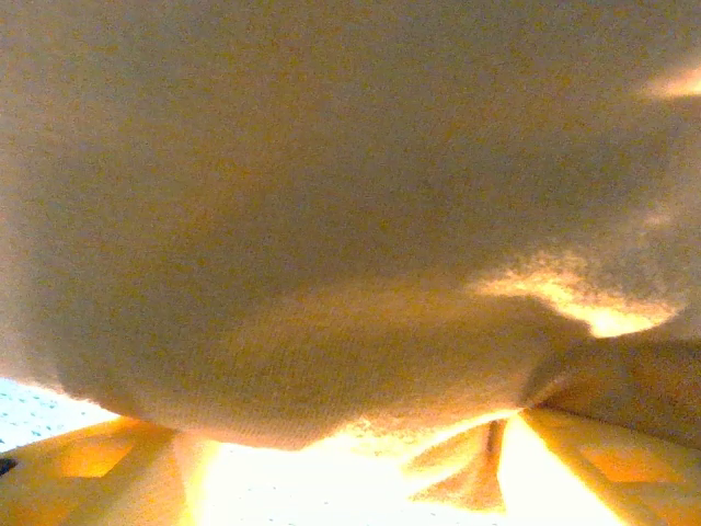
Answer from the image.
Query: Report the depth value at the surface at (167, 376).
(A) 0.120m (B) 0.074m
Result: (B) 0.074m
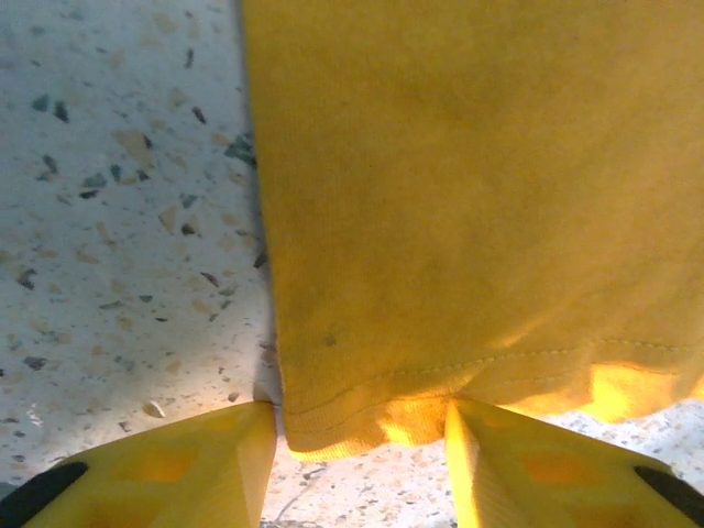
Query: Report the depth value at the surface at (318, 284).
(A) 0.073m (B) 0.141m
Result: (A) 0.073m
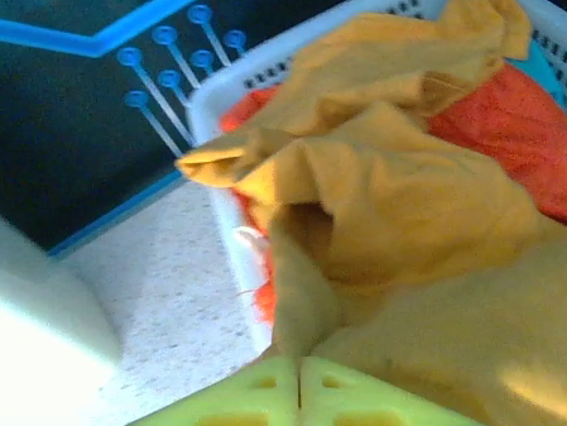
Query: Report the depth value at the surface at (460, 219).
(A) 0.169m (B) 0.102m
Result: (A) 0.169m
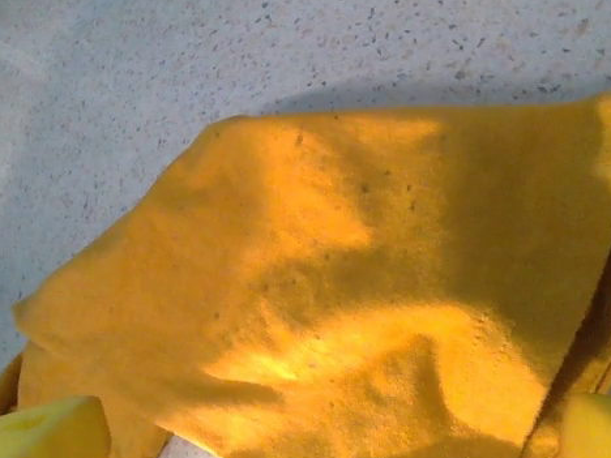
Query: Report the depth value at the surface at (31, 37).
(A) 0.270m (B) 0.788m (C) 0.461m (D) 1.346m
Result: (C) 0.461m
